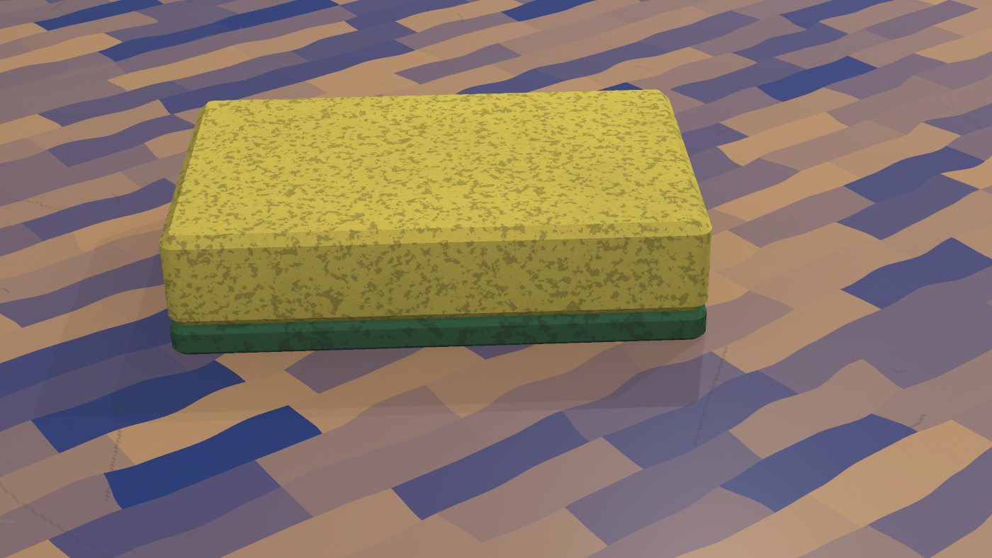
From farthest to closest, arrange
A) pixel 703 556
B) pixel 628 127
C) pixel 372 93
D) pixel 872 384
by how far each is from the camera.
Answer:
pixel 372 93 → pixel 628 127 → pixel 872 384 → pixel 703 556

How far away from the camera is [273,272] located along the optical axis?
0.302m

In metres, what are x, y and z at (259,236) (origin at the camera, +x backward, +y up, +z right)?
(-0.300, 0.008, -0.044)

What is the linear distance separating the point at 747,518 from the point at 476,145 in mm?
106

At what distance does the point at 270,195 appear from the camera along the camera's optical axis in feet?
1.028

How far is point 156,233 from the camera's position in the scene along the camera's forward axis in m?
0.355

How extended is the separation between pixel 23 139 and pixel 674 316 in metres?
0.181

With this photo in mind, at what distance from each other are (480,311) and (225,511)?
6.6 cm

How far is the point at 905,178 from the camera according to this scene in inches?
14.76

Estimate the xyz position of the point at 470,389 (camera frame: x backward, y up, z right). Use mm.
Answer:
(-299, -21, -5)

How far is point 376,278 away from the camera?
303 mm

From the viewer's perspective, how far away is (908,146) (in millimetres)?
390

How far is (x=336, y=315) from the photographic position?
1.007 feet

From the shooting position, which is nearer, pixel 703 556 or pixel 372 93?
pixel 703 556

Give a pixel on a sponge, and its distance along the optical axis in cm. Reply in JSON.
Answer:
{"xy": [435, 224], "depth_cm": 30.2}

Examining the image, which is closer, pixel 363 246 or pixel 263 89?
pixel 363 246

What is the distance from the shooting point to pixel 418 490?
27.2 centimetres

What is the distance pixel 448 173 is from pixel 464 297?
0.029m
